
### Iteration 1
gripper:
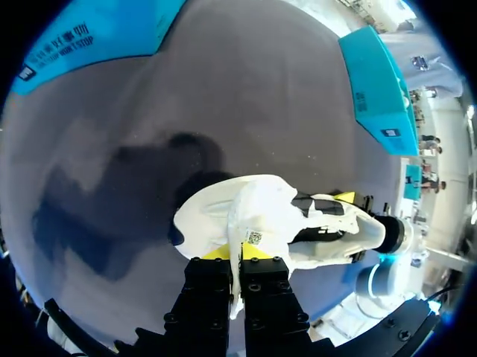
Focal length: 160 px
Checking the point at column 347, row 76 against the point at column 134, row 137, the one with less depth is the point at column 134, row 137.
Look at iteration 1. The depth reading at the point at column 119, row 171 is 142 mm.

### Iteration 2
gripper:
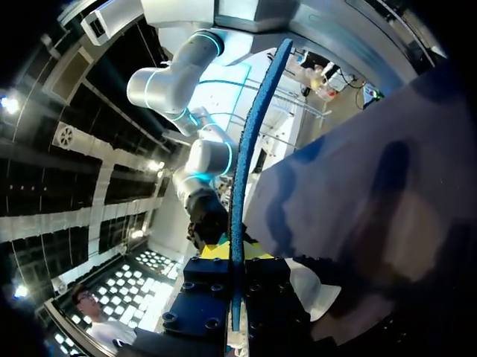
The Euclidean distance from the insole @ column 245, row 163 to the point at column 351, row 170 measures 255 mm.
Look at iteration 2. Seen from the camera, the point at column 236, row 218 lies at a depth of 85 mm.

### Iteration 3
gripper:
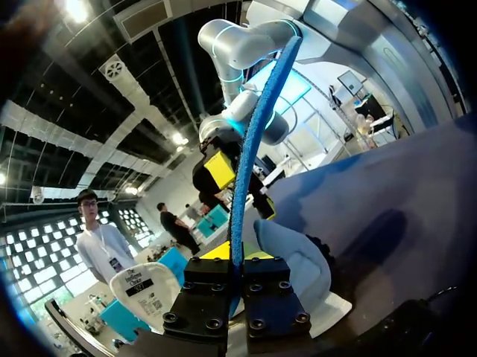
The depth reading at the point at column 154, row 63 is 3117 mm.

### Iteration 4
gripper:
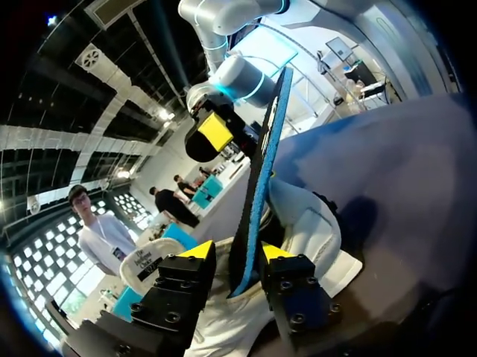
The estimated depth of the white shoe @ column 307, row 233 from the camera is 102 mm.

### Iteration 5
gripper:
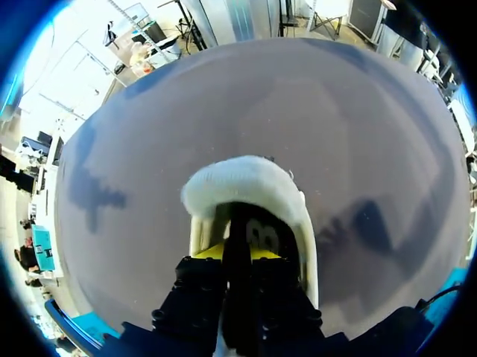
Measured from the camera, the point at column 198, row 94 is 211 mm away.

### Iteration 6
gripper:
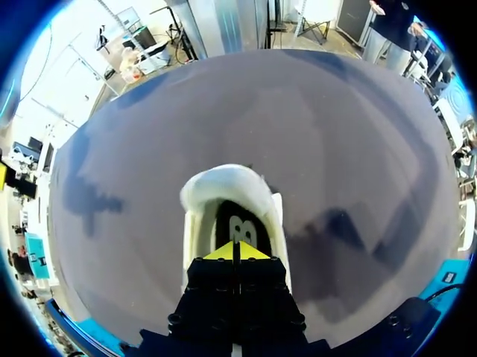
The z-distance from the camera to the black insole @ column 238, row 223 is 112 mm.
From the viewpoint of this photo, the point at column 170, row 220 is 197 mm away.
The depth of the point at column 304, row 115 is 206 mm.
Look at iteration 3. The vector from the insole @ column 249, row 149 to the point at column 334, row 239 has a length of 204 mm.
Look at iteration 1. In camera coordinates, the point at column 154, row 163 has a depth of 156 mm.
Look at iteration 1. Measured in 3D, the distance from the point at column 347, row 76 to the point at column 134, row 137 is 468 mm.
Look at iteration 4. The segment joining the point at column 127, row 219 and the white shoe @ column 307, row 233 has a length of 8224 mm.
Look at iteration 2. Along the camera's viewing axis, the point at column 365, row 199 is 179 mm out.
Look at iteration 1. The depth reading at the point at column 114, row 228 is 143 mm.
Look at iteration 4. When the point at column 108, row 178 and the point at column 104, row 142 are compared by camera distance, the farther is the point at column 108, row 178.
